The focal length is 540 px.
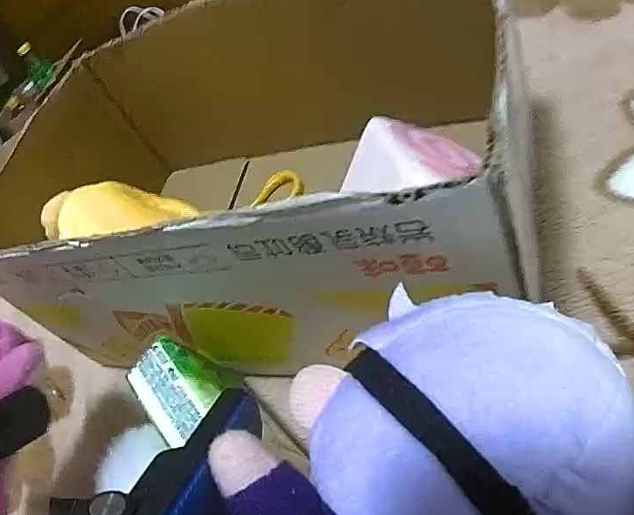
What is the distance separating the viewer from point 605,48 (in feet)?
0.853

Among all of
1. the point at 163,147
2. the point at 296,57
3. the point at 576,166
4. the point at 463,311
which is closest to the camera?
the point at 463,311

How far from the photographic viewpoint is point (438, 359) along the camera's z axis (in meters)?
0.094

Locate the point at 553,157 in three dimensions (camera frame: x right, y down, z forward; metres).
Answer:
(0.111, -0.048, 0.235)

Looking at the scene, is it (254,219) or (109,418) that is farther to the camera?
(109,418)

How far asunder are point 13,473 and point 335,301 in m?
0.266

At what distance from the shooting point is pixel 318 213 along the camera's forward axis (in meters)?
0.128

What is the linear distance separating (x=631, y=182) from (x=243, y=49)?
7.89 inches

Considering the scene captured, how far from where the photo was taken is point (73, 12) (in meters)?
1.332

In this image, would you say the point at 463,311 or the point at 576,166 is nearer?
the point at 463,311

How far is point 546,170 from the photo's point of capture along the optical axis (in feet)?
0.764

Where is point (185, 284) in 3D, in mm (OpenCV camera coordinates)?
(-43, 9, 173)

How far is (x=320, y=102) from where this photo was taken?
0.282 meters

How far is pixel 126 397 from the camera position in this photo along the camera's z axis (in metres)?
0.276

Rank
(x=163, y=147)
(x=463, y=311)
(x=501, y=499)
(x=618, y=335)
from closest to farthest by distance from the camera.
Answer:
1. (x=501, y=499)
2. (x=463, y=311)
3. (x=618, y=335)
4. (x=163, y=147)

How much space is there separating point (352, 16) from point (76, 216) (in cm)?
16.4

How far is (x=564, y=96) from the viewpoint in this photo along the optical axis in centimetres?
25.3

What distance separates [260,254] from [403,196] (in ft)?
0.157

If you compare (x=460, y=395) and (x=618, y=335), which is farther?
(x=618, y=335)

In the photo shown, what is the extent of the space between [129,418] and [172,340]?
0.088 m

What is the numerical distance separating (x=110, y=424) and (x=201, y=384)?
0.117m

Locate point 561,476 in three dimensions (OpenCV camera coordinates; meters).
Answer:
(0.040, 0.038, 0.079)

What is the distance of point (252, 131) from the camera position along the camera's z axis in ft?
1.028
